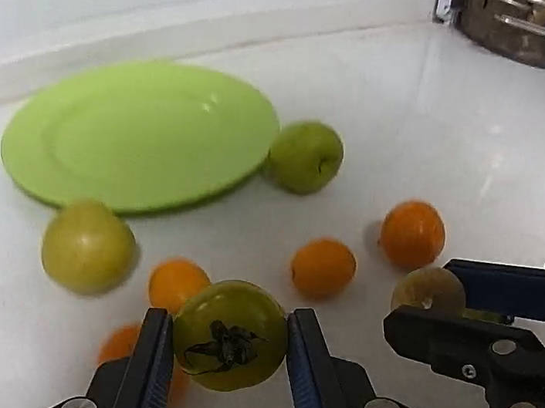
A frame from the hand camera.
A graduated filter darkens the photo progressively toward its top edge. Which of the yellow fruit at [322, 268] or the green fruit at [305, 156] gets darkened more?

the green fruit

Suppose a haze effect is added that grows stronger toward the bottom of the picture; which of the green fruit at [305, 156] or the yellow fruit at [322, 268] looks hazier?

the yellow fruit

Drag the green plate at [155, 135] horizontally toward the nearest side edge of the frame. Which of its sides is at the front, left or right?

left

